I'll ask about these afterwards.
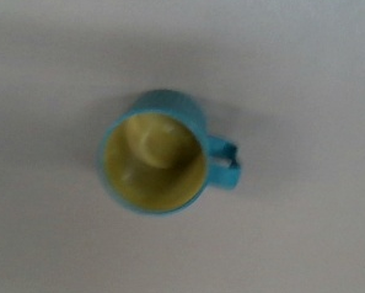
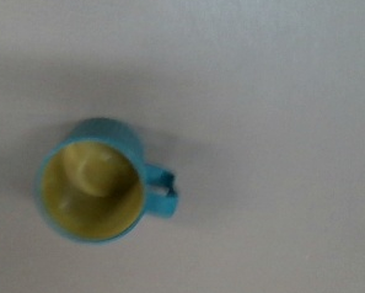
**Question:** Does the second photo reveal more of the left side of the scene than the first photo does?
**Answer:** no

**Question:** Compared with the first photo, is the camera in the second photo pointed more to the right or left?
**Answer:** right

